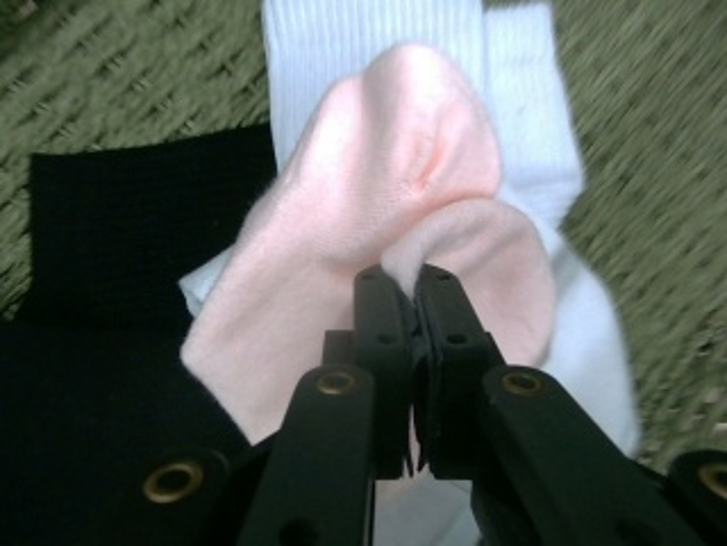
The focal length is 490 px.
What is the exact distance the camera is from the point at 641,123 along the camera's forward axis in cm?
18.4

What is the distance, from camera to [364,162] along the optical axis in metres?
0.110

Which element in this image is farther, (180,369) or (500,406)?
(180,369)

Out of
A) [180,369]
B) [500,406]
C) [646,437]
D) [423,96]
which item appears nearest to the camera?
[500,406]

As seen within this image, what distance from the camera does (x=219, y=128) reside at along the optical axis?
16.3 centimetres

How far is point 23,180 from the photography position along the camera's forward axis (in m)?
0.153

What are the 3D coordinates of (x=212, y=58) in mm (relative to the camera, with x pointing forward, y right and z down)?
(163, -51, -72)

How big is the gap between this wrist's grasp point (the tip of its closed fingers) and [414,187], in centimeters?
2.7

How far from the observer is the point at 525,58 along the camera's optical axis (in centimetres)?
17.0

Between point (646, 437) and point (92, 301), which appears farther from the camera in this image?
point (646, 437)

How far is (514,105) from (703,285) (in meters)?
0.097

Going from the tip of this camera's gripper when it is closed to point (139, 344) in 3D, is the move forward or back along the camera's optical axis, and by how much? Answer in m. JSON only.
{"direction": "forward", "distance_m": 0.024}

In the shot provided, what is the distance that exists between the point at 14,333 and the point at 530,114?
17.1 centimetres

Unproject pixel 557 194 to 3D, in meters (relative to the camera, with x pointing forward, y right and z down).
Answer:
(0.164, 0.064, -0.026)

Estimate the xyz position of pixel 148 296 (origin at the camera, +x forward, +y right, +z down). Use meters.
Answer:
(0.148, -0.065, 0.007)

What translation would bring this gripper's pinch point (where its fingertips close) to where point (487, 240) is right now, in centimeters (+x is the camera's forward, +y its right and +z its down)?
(0.2, 2.1, -1.5)

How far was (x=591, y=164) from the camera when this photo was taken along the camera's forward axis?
180 millimetres

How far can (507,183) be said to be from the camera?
0.162 meters

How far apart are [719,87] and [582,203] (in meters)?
0.074

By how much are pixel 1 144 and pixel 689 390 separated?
0.798ft

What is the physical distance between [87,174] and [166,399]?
7.3 centimetres

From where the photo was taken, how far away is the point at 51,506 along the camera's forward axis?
14.1 cm

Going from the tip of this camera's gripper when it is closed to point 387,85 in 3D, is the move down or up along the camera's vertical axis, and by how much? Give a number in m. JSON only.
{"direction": "up", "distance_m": 0.049}

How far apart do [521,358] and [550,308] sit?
15 mm

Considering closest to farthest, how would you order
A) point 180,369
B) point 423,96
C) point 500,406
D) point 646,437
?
point 500,406 → point 423,96 → point 180,369 → point 646,437

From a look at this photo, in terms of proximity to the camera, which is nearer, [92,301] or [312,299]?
[312,299]

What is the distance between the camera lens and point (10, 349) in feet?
0.423
